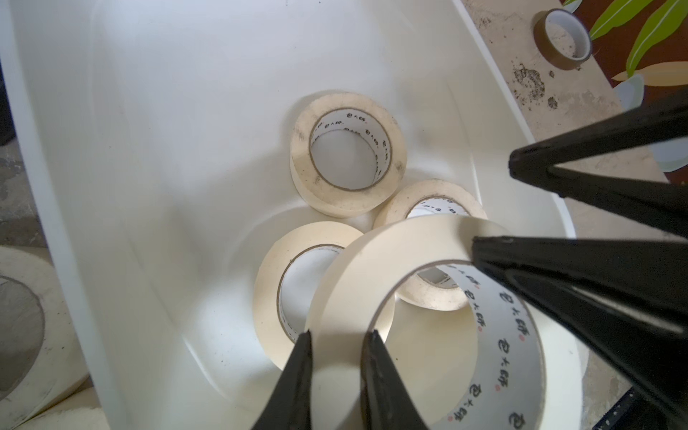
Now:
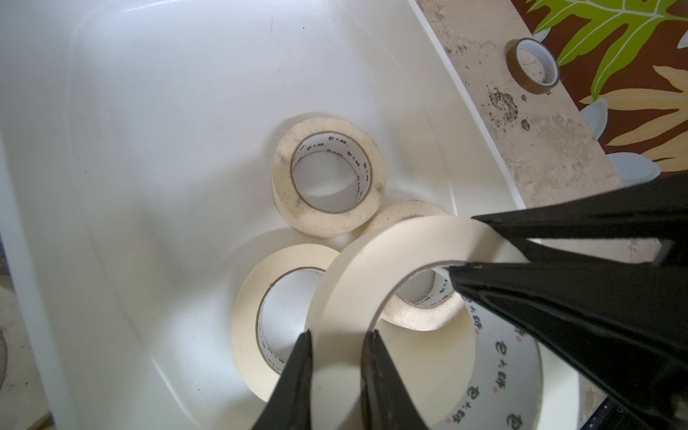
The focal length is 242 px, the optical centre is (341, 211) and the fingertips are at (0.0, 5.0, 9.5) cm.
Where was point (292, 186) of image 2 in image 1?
[311, 163]
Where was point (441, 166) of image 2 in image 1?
[464, 144]
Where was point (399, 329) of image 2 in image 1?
[417, 310]
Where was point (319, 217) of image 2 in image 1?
[338, 195]
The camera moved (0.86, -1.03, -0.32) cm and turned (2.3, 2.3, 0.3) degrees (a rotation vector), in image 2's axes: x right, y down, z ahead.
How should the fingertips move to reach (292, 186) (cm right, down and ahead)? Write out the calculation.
Same point in image 1: (311, 163)
Lens distortion: small, but non-square pixels can throw off triangulation
Depth by eye ≈ 21.8 cm
Right of the camera ≈ -4.4 cm
Down from the camera ≈ -2.1 cm
From the fingertips = (right, down, depth) - fingertips = (-4.4, -2.1, 21.8) - (0.0, 5.0, 9.5) = (-4.4, -7.1, 12.3) cm
Between the fingers? no
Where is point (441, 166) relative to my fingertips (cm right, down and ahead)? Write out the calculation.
Same point in image 1: (464, 144)
Lens distortion: small, but non-square pixels can throw off triangulation
Depth by eye ≈ 26.8 cm
Right of the camera ≈ 11.1 cm
Down from the camera ≈ -4.6 cm
From the fingertips = (right, down, depth) - fingertips = (11.1, -4.6, 26.8) - (0.0, 5.0, 9.5) = (11.1, -9.6, 17.3) cm
Between the fingers? no
